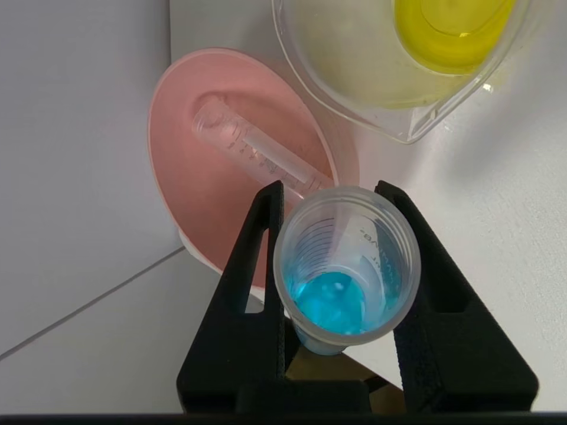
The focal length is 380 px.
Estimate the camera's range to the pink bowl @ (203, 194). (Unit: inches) 11.5 inches.
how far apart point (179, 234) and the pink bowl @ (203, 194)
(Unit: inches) 6.0 inches.
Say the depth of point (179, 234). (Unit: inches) 16.9 inches.
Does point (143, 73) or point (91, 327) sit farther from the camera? Point (91, 327).
